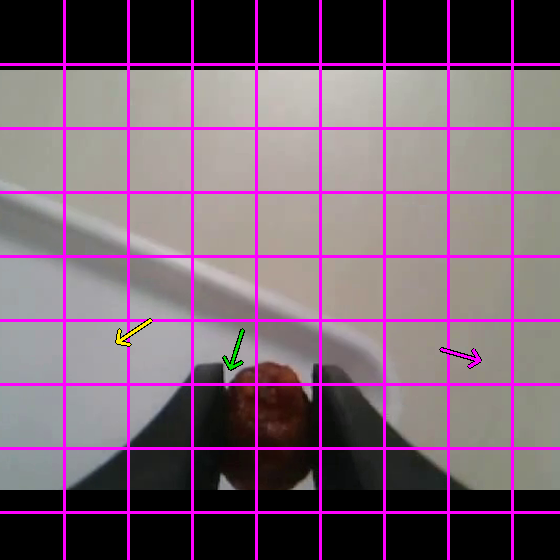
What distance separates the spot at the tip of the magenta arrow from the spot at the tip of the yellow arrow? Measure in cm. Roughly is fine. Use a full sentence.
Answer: The Euclidean distance from the spot at the tip of the magenta arrow to the spot at the tip of the yellow arrow measures 21 centimeters.
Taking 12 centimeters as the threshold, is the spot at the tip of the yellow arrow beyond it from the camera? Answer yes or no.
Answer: yes
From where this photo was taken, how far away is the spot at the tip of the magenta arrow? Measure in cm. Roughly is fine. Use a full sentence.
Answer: Along the camera's viewing axis, the spot at the tip of the magenta arrow is 31 centimeters out.
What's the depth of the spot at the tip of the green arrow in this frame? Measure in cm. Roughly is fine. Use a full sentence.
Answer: Looking through the camera, the spot at the tip of the green arrow is about 25 centimeters away.
